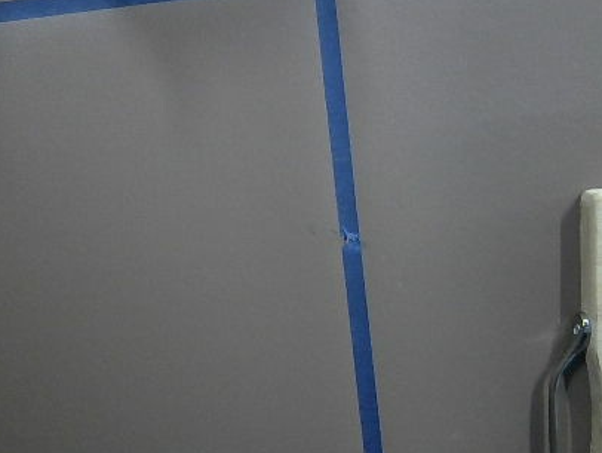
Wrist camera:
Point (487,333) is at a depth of 36.7 cm.
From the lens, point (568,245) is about 35.9 cm away.
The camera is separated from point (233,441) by 37.9 cm.
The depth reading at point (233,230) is 36.0 cm.
